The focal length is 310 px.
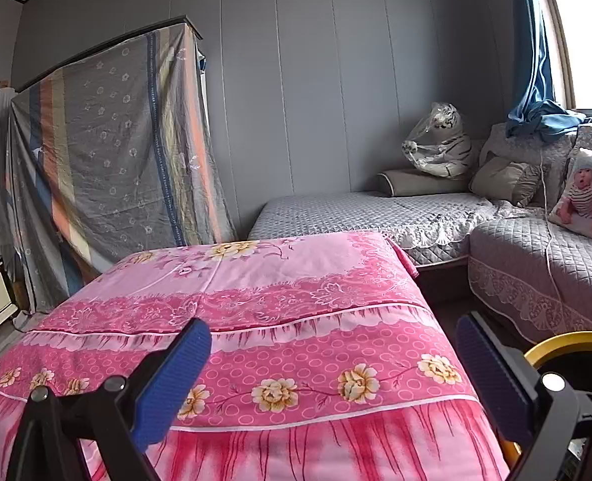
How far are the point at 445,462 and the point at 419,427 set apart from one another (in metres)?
0.043

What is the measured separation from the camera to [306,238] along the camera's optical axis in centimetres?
75.1

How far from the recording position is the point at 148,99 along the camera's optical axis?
1.407 metres

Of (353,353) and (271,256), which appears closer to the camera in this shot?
(353,353)

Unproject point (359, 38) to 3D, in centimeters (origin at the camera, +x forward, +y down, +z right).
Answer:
(180.7, -143.9, 41.0)

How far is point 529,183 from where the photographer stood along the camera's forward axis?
1.255 meters

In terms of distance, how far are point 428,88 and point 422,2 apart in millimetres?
763

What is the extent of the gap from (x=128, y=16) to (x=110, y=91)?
975mm

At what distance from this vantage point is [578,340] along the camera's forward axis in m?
0.257

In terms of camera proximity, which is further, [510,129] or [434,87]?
[434,87]

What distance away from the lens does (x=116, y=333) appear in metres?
0.423

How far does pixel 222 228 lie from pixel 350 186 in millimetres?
957

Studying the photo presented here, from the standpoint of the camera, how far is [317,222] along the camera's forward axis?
1.408 meters

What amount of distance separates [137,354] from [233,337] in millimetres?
142

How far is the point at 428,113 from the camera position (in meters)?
1.705

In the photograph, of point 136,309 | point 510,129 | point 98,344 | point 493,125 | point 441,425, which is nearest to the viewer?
point 441,425

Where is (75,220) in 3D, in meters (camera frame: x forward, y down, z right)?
(1.562, -0.112, -1.395)

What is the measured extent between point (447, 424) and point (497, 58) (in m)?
2.787

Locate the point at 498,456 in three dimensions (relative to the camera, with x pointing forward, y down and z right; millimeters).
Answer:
(165, 183, 159)

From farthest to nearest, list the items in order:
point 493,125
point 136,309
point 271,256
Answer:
point 493,125 > point 271,256 > point 136,309

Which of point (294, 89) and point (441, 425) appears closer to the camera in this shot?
point (441, 425)

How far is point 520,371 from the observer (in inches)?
2.49

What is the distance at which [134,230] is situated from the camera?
5.237 ft
